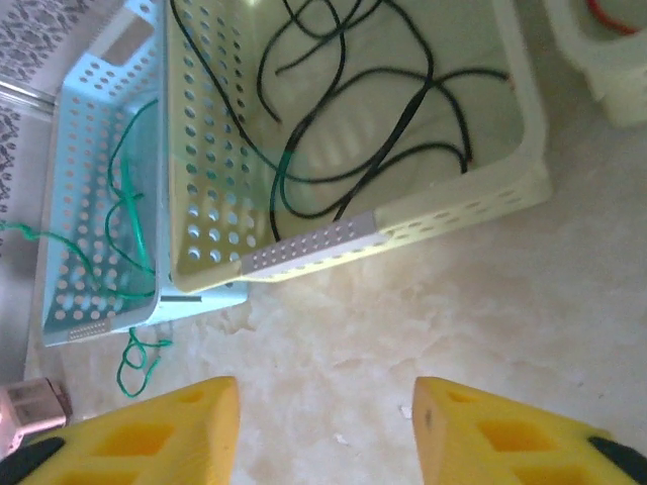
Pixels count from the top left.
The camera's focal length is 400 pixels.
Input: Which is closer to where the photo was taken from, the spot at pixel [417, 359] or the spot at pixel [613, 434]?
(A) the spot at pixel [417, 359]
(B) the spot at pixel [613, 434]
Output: (B)
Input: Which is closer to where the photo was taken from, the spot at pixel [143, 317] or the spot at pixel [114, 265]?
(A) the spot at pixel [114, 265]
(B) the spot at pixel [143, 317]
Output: (B)
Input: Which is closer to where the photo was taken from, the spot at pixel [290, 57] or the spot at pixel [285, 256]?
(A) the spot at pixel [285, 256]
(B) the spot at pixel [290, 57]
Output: (A)
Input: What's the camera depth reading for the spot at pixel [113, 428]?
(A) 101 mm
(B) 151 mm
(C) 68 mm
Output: (C)
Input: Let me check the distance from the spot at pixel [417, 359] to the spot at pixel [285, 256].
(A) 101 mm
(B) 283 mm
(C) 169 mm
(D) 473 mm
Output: (A)
